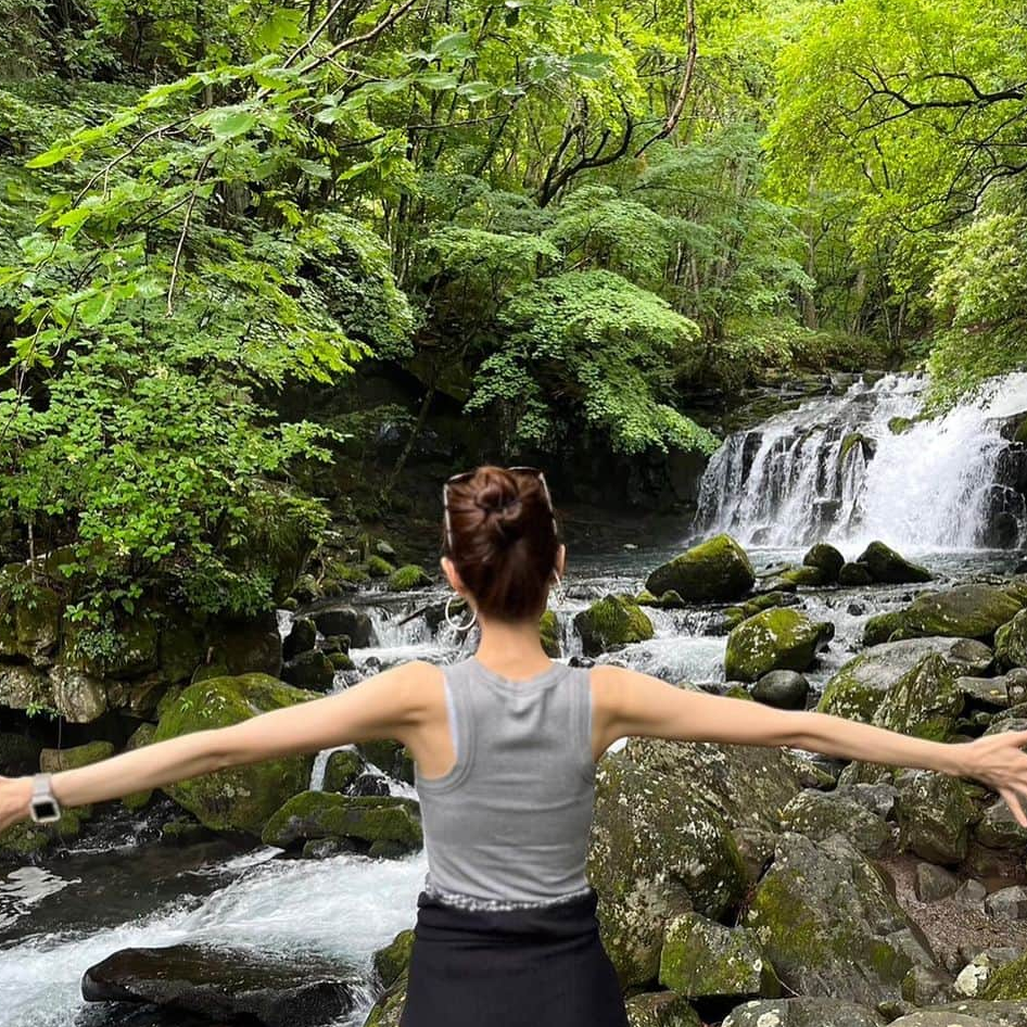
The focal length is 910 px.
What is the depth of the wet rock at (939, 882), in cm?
647.3
